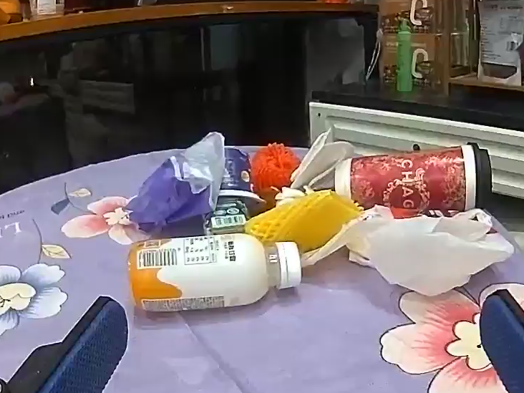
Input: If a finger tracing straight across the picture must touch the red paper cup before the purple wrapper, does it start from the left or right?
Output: right
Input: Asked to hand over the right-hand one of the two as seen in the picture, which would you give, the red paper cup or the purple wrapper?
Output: the red paper cup
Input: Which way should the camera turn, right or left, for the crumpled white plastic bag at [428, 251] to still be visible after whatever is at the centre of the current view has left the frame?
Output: right
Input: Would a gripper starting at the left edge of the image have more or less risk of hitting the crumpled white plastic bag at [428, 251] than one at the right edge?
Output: less
